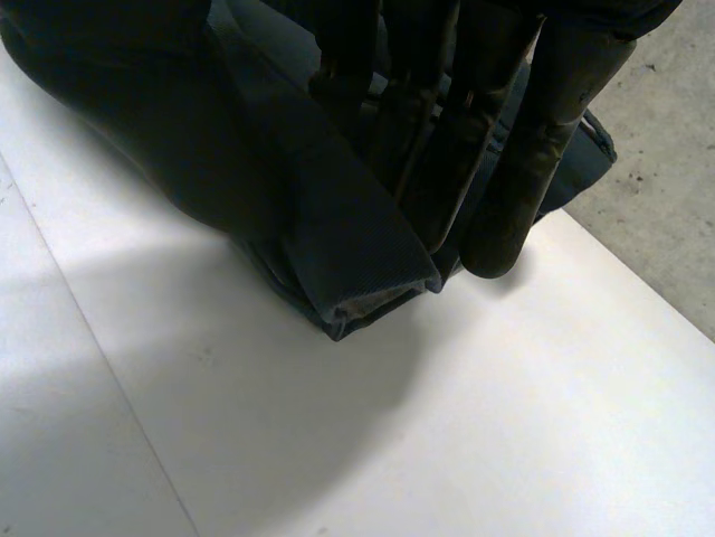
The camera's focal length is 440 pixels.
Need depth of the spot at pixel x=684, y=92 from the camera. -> The camera is 17.9 inches from the spot at pixel x=684, y=92.
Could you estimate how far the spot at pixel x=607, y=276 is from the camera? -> Around 17.1 inches.
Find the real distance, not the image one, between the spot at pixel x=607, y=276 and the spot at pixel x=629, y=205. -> roughly 4.8 inches
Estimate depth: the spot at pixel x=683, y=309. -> It's about 19.0 inches away.
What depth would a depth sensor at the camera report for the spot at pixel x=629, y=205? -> Depth: 19.7 inches.
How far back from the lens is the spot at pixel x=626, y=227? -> Depth: 19.8 inches.
